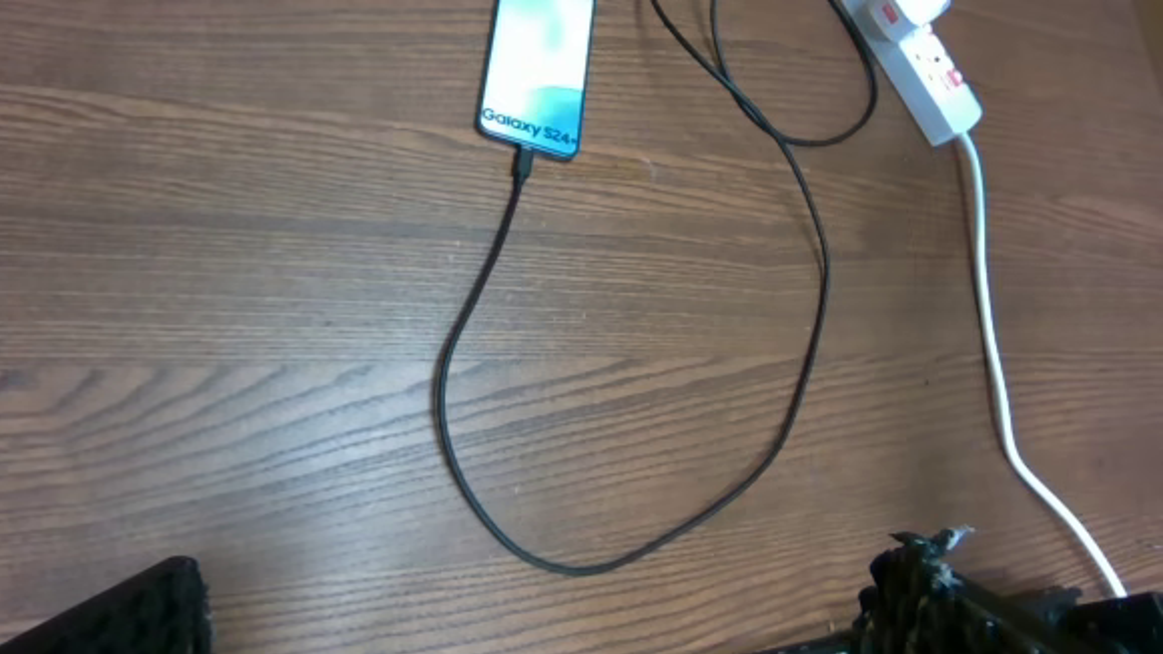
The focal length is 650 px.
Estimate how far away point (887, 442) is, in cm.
51.8
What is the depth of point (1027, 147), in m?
0.670
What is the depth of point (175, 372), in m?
0.352
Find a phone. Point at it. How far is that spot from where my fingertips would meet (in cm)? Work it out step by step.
Where the fingertips would meet: pixel (516, 593), depth ≈ 9.5 cm
Phone: pixel (542, 39), depth ≈ 47.4 cm
Forward = object depth - fingertip depth = 47.4 - 9.5 = 37.9 cm
Right of the fingertips ≈ 1.5 cm
Down from the fingertips ≈ -27.0 cm
Straight-line distance = sqrt(forward^2 + right^2 + down^2) = sqrt(37.9^2 + 1.5^2 + (-27.0)^2) = 46.6 cm
